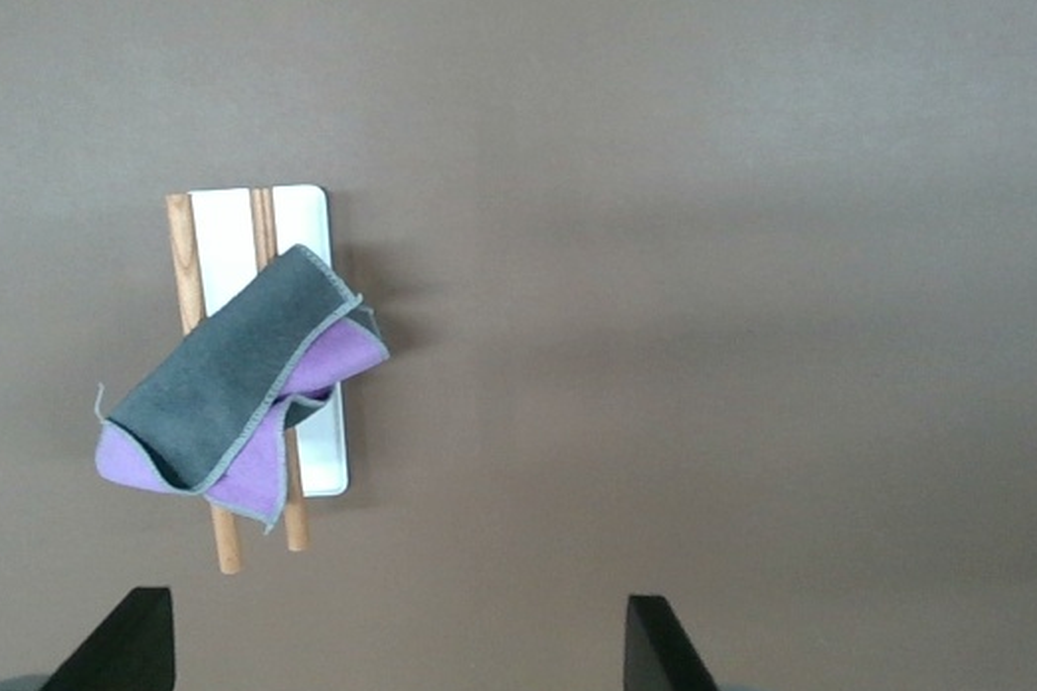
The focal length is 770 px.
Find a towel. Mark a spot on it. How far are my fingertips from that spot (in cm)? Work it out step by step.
Where the fingertips would meet: at (401, 633), depth ≈ 16.4 cm
Towel: at (198, 428), depth ≈ 44.7 cm
Forward = object depth - fingertip depth = 44.7 - 16.4 = 28.3 cm
Right of the fingertips ≈ -13.6 cm
Down from the fingertips ≈ -1.2 cm
Distance = √(forward² + right² + down²) = √(28.3² + (-13.6)² + (-1.2)²) = 31.4 cm
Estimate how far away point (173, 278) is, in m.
0.577
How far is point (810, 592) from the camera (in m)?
0.646
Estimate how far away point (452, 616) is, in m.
0.641
